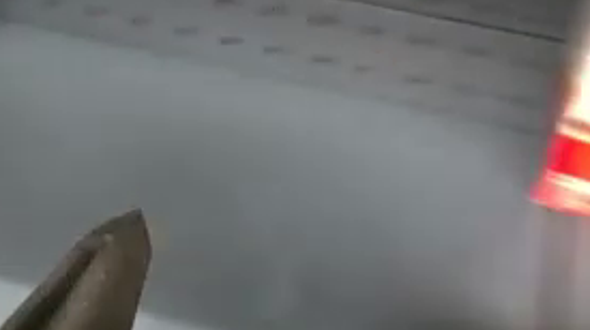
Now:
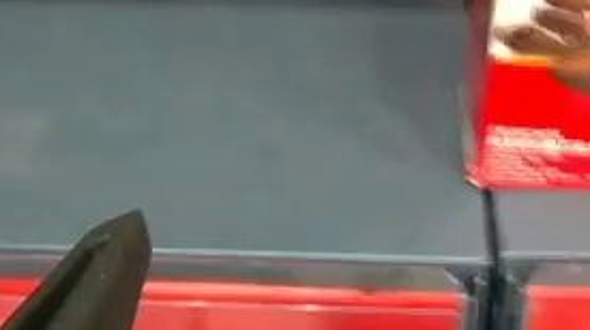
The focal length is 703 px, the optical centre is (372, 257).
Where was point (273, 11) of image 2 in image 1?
out of view
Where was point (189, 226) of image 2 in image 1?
out of view
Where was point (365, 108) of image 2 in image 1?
out of view
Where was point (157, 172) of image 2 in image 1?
out of view
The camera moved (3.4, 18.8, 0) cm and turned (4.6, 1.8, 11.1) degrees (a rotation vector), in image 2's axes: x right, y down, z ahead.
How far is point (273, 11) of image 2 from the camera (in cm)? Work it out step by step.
Match in image 1: out of view, so can't triangulate
Depth by eye ≈ 30.6 cm
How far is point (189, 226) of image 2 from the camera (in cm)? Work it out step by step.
Match in image 1: out of view, so can't triangulate
Depth by eye ≈ 22.8 cm
